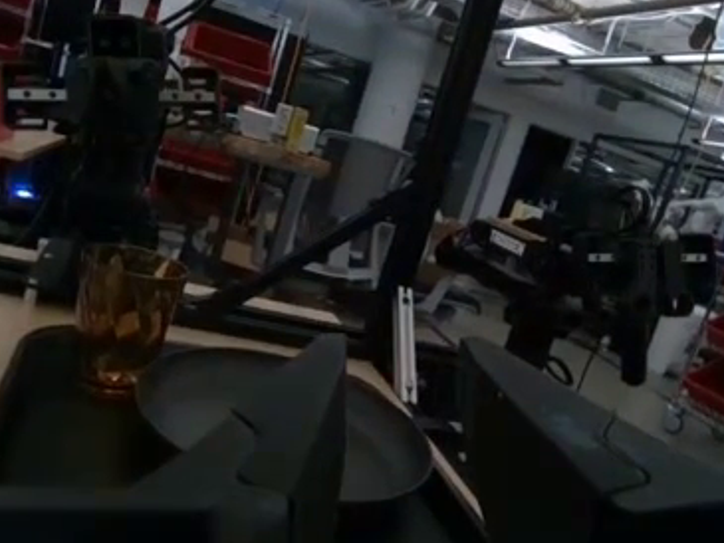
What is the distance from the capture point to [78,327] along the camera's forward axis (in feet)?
1.785

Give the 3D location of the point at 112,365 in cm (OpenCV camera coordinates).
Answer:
(-20.8, 7.8, 53.1)

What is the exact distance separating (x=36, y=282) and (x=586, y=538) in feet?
2.367

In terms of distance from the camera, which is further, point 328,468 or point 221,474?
point 328,468

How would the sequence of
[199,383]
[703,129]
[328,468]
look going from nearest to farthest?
[328,468] < [199,383] < [703,129]

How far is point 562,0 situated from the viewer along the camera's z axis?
447.1 centimetres

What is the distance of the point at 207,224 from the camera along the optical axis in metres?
2.969

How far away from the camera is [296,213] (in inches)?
87.70

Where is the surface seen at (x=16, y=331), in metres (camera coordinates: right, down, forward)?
(-0.331, 0.058, 0.609)

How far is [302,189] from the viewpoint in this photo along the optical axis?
2186 millimetres

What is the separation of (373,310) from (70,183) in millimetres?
379

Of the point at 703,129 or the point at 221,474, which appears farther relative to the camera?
the point at 703,129

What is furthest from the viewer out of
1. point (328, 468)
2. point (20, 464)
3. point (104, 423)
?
point (104, 423)

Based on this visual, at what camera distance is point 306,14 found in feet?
15.060

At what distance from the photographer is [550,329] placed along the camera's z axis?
36.34 inches

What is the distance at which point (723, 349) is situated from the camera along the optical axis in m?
2.081

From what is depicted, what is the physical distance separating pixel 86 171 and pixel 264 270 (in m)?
0.223

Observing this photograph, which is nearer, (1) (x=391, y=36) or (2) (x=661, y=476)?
(2) (x=661, y=476)

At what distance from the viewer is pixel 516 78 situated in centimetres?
466.3

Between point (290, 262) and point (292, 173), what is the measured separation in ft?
4.730

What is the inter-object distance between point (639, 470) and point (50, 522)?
0.174 ft

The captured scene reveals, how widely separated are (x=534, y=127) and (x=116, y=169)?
4.416 m

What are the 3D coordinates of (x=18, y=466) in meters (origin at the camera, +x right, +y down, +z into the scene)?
(-0.226, 0.129, 0.420)
